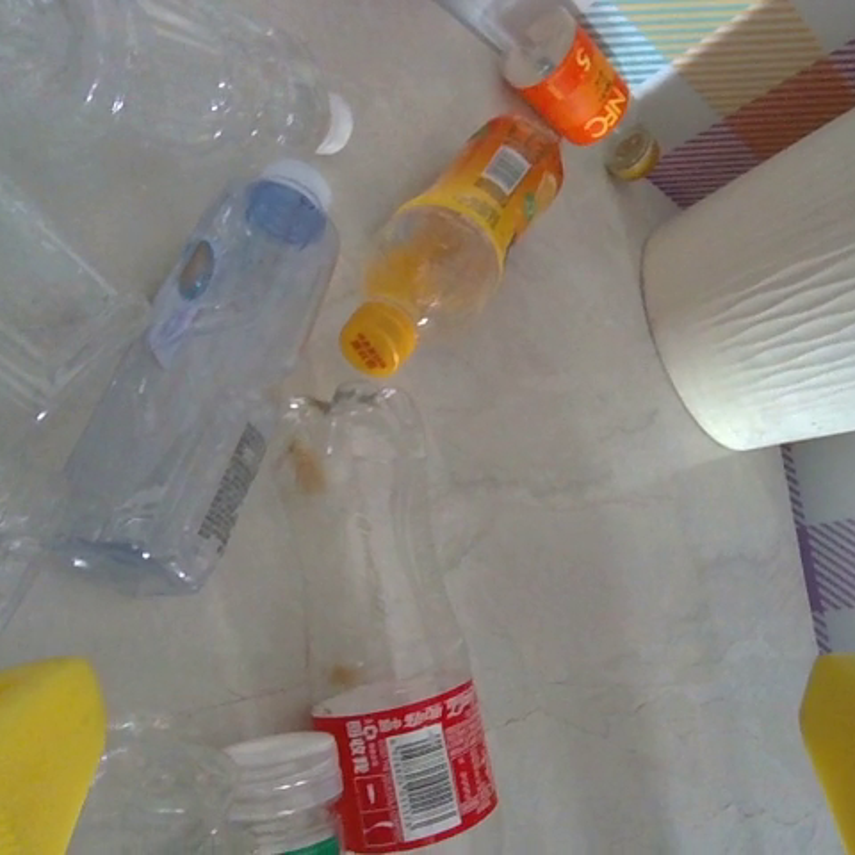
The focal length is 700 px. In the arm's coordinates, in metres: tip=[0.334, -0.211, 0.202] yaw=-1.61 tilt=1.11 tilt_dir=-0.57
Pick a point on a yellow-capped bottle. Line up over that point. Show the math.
Yellow-capped bottle: at (433, 271)
Going straight down, the gripper lands at: (26, 727)
Error right in the picture ≈ 0.117 m
Error up in the picture ≈ 0.201 m
Picture right, in the arm's axes = (cos(yaw), sin(yaw)) = (cos(-1.61), sin(-1.61)) = (-0.039, -0.999)
Picture up, in the arm's axes = (-sin(yaw), cos(yaw)) = (0.999, -0.039)
Move = error right × picture right + error up × picture up = 0.117 × (-0.039, -0.999) + 0.201 × (0.999, -0.039) = (0.196, -0.125) m
Goal = tip + move = (0.334, -0.211) + (0.196, -0.125) = (0.530, -0.336) m
Distance to move = √(0.196² + (-0.125)²) = 0.232 m
Lined up before the move (within 0.02 m)? 0.232 ≥ 0.02, so no
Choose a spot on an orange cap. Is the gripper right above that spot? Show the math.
Orange cap: at (378, 337)
Going straight down, the gripper lands at: (26, 727)
Error right in the picture ≈ 0.089 m
Error up in the picture ≈ 0.154 m
Picture right, in the arm's axes = (cos(yaw), sin(yaw)) = (cos(-1.61), sin(-1.61)) = (-0.039, -0.999)
Picture up, in the arm's axes = (-sin(yaw), cos(yaw)) = (0.999, -0.039)
Move = error right × picture right + error up × picture up = 0.089 × (-0.039, -0.999) + 0.154 × (0.999, -0.039) = (0.150, -0.095) m
Goal = tip + move = (0.334, -0.211) + (0.150, -0.095) = (0.484, -0.306) m
Distance to move = √(0.150² + (-0.095)²) = 0.178 m
Lined up (within 0.02 m)? 0.178 ≥ 0.02, so no
